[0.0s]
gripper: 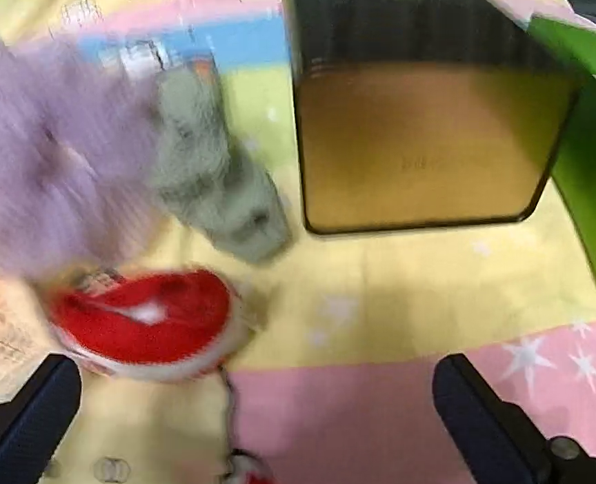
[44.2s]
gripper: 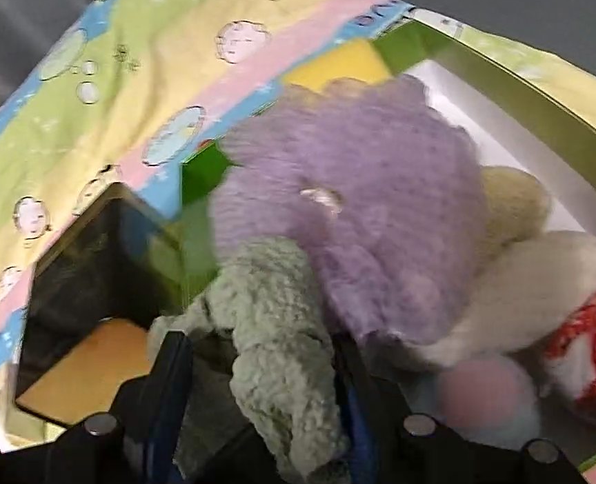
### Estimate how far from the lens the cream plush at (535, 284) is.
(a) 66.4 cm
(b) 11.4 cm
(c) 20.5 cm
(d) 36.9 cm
b

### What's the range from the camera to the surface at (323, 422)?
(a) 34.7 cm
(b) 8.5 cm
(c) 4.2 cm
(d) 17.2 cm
b

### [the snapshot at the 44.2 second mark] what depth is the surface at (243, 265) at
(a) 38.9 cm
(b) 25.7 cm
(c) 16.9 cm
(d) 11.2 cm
d

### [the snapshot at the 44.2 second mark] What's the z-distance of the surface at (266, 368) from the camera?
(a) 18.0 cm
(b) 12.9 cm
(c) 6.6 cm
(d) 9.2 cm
d

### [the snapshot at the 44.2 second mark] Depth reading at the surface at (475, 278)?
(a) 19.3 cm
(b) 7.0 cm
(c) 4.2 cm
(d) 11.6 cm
d

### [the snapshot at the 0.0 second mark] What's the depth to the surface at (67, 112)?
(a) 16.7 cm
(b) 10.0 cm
a

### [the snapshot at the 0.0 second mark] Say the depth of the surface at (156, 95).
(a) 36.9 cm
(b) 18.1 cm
b

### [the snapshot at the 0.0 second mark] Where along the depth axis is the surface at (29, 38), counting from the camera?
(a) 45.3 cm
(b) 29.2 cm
a

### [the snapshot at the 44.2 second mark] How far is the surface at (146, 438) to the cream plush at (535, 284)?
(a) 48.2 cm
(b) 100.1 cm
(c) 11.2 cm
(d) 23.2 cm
c

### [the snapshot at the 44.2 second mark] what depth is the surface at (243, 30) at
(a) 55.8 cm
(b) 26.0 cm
a

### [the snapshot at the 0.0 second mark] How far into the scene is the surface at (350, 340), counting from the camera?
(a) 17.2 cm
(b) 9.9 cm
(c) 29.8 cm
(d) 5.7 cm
a

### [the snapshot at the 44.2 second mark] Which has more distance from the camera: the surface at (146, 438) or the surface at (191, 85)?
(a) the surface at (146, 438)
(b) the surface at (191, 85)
b

